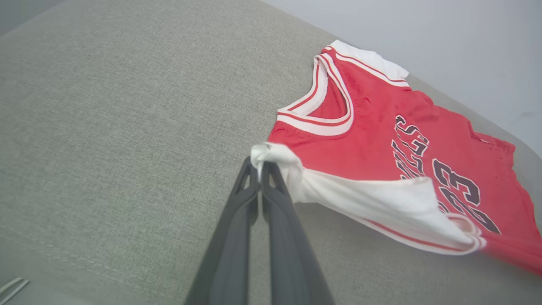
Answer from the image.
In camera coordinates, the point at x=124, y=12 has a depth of 278 mm.
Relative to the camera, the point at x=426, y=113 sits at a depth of 339 mm.
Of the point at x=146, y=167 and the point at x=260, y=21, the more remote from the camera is the point at x=260, y=21.
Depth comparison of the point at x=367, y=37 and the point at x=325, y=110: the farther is the point at x=367, y=37.
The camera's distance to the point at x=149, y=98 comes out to 213 mm.
